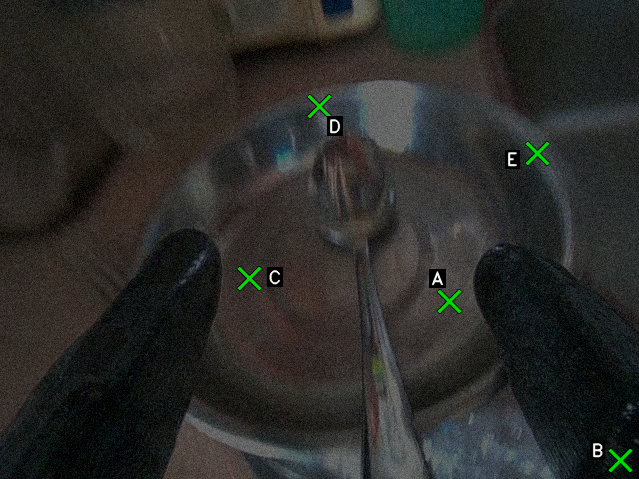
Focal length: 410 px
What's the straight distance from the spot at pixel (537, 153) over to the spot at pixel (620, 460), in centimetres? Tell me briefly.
Straight line: 12.0 cm.
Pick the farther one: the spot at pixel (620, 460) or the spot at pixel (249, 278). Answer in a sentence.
The spot at pixel (249, 278) is further.
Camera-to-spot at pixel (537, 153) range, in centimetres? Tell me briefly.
Maybe 15.0 cm.
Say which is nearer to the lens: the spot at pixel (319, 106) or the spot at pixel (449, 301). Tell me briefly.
Looks like the spot at pixel (449, 301).
